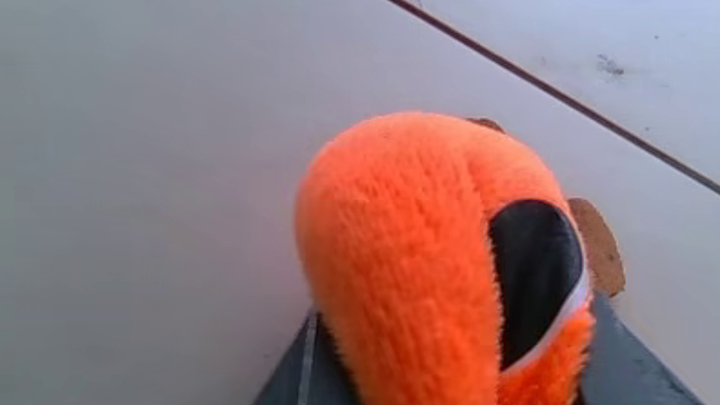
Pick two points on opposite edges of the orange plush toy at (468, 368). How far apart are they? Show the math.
True size ~ 2.2 cm
Edge pixels: (357, 387), (586, 349)
Apparent size = sqrt((586 - 357)**2 + (387 - 349)**2) = 232 px
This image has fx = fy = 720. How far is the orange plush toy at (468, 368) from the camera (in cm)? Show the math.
Distance = focal length * true size / apparent size = 720 * 2.2 / 232 = 6.8 cm
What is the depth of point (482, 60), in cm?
14.8
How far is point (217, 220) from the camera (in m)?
0.108
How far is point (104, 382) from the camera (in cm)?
9.2
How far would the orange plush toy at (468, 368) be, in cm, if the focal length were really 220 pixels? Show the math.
Distance = focal length * true size / apparent size = 220 * 2.2 / 232 = 2.1 cm
